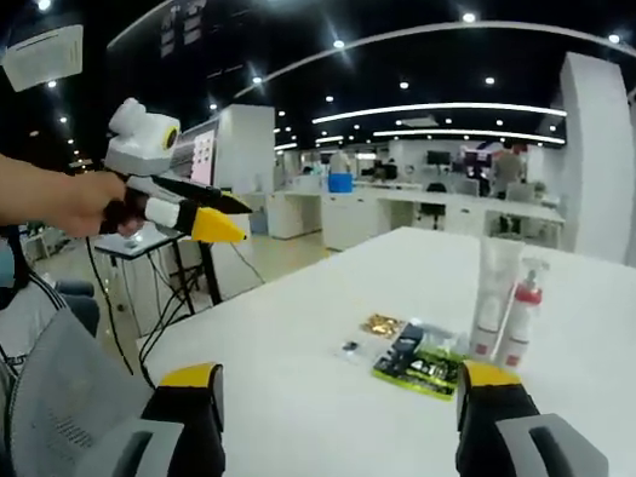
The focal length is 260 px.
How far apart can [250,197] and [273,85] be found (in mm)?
2202

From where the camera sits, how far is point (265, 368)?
1.112ft

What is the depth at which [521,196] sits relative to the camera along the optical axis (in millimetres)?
2954

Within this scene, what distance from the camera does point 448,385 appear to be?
0.263m

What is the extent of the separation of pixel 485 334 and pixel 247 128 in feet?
16.560

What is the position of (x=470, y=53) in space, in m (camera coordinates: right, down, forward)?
(1.992, -2.606, 2.358)

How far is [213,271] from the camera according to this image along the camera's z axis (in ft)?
2.681

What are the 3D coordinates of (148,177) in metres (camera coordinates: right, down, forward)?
(-0.178, -0.066, 0.220)

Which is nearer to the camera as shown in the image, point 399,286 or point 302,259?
point 399,286

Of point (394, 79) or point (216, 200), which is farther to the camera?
point (394, 79)

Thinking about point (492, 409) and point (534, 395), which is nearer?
point (492, 409)

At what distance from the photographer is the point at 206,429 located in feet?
0.211

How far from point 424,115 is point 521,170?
9.091ft

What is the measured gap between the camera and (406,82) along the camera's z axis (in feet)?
12.445

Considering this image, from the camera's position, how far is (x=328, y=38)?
257.4 centimetres

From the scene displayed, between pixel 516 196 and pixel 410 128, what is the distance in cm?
311.0

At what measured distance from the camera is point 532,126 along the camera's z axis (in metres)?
3.771

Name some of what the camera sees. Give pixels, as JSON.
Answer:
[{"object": "grey mesh chair", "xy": [51, 423]}]
